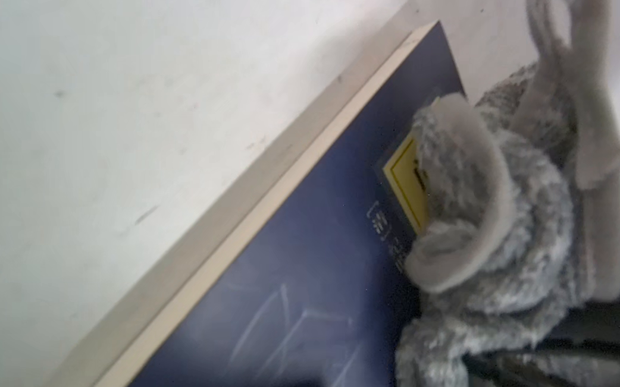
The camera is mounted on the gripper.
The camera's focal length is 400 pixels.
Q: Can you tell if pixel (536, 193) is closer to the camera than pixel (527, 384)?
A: Yes.
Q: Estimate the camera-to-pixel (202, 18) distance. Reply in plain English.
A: I'd estimate 8.0 cm.
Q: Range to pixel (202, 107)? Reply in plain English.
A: About 8.1 cm from the camera.
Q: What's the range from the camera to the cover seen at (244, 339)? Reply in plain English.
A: I'd estimate 8.3 cm.
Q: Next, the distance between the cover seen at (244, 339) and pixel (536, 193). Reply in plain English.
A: approx 6.8 cm
